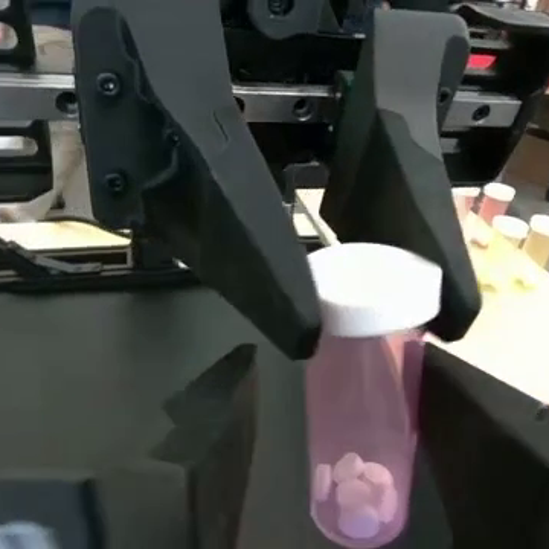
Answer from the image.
i need the depth for the translucent pink bottle at (x=366, y=404)
[cm]
9 centimeters

